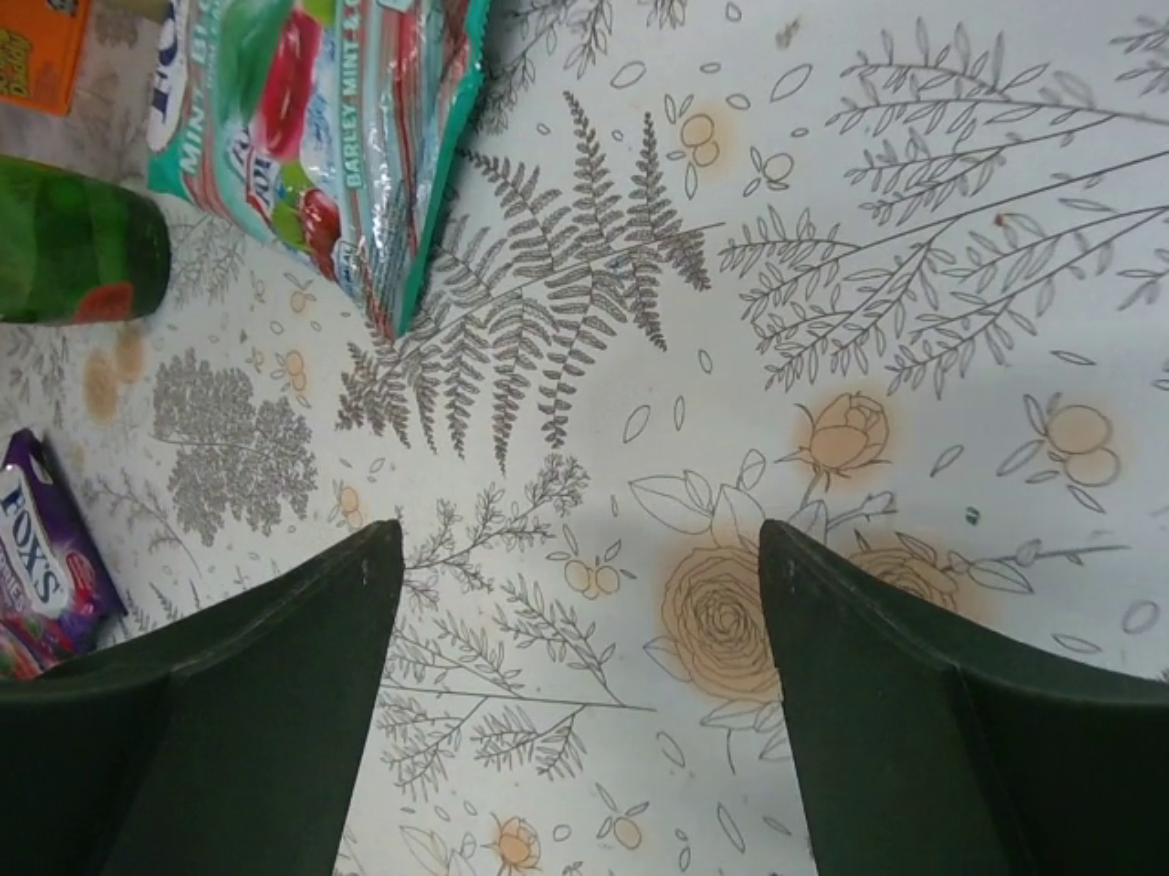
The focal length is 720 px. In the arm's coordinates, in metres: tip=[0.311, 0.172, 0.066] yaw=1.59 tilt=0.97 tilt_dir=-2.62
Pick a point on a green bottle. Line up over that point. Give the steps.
Green bottle: pixel (83, 241)
Going straight down, the gripper lands at: (687, 509)
Error right in the image ≈ -0.258 m
Error up in the image ≈ 0.094 m
Image right, in the arm's axes = (cos(yaw), sin(yaw)) = (cos(1.59), sin(1.59)) = (-0.019, 1.000)
Image up, in the arm's axes = (-sin(yaw), cos(yaw)) = (-1.000, -0.019)
Move = error right × image right + error up × image up = -0.258 × (-0.019, 1.000) + 0.094 × (-1.000, -0.019) = (-0.089, -0.260) m
Goal = tip + move = (0.311, 0.172) + (-0.089, -0.260) = (0.222, -0.088) m
Length of the move = √((-0.089)² + (-0.260)²) = 0.275 m
Lined up to begin with (within 0.02 m)? 0.275 ≥ 0.02, so no
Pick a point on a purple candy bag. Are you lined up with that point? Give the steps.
Purple candy bag: pixel (55, 579)
Going straight down, the gripper lands at: (687, 509)
Error right in the image ≈ -0.359 m
Error up in the image ≈ -0.068 m
Image right, in the arm's axes = (cos(yaw), sin(yaw)) = (cos(1.59), sin(1.59)) = (-0.019, 1.000)
Image up, in the arm's axes = (-sin(yaw), cos(yaw)) = (-1.000, -0.019)
Move = error right × image right + error up × image up = -0.359 × (-0.019, 1.000) + (-0.068) × (-1.000, -0.019) = (0.075, -0.358) m
Goal = tip + move = (0.311, 0.172) + (0.075, -0.358) = (0.386, -0.186) m
Length of the move = √(0.075² + (-0.358)²) = 0.366 m
Lined up (within 0.02 m)? 0.366 ≥ 0.02, so no
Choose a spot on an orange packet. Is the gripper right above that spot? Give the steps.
Orange packet: pixel (42, 31)
Going straight down, the gripper lands at: (687, 509)
Error right in the image ≈ -0.337 m
Error up in the image ≈ 0.207 m
Image right, in the arm's axes = (cos(yaw), sin(yaw)) = (cos(1.59), sin(1.59)) = (-0.019, 1.000)
Image up, in the arm's axes = (-sin(yaw), cos(yaw)) = (-1.000, -0.019)
Move = error right × image right + error up × image up = -0.337 × (-0.019, 1.000) + 0.207 × (-1.000, -0.019) = (-0.201, -0.341) m
Goal = tip + move = (0.311, 0.172) + (-0.201, -0.341) = (0.110, -0.169) m
Length of the move = √((-0.201)² + (-0.341)²) = 0.396 m
Lined up (within 0.02 m)? 0.396 ≥ 0.02, so no
